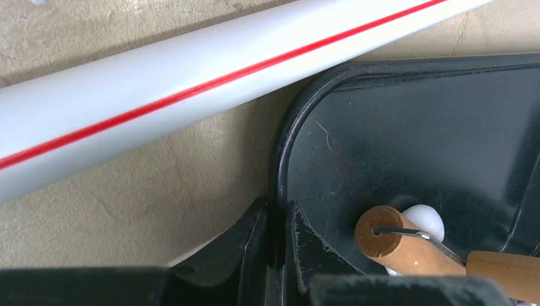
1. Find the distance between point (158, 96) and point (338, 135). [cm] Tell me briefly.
Just about 10 cm.
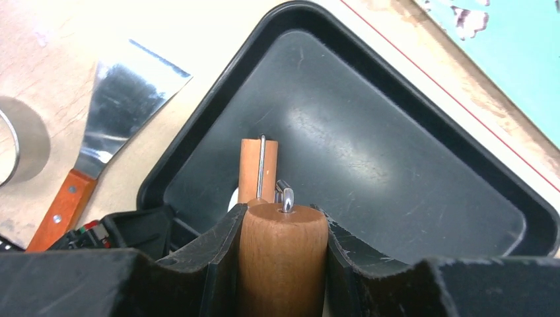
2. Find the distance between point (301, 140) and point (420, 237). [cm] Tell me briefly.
Just about 15 cm.
